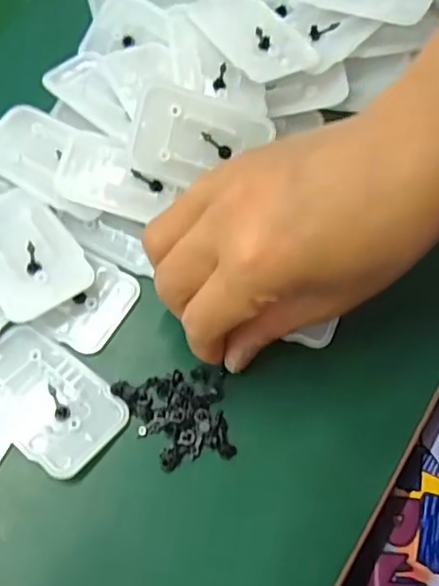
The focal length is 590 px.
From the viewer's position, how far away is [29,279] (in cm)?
26.8

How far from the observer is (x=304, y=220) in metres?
0.201

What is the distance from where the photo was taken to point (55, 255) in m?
0.275

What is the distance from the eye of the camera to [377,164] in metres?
0.209

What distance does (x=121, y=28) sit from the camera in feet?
1.091

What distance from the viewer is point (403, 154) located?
0.208m

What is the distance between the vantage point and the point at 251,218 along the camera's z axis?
0.200 metres

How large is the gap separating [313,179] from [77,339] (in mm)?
129

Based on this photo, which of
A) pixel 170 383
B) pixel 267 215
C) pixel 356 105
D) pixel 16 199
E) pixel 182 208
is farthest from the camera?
pixel 356 105

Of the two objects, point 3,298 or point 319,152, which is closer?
point 319,152

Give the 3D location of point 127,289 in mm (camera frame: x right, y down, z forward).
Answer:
(-44, -1, 278)

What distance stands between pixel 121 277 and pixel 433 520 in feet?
0.635

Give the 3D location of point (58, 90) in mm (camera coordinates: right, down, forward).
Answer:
(-81, -99, 308)

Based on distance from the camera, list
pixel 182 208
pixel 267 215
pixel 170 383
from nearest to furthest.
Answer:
pixel 267 215, pixel 182 208, pixel 170 383

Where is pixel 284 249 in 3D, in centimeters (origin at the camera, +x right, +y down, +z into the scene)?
(2.1, -1.4, 19.9)

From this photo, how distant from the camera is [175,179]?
0.293 m

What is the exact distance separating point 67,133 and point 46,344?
0.108 metres

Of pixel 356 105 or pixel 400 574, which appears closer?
pixel 400 574

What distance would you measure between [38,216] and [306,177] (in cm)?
13.8

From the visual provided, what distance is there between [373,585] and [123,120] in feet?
0.839

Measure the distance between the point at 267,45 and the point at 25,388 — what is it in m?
0.204

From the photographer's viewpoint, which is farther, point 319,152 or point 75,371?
point 75,371

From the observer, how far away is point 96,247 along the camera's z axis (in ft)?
0.939
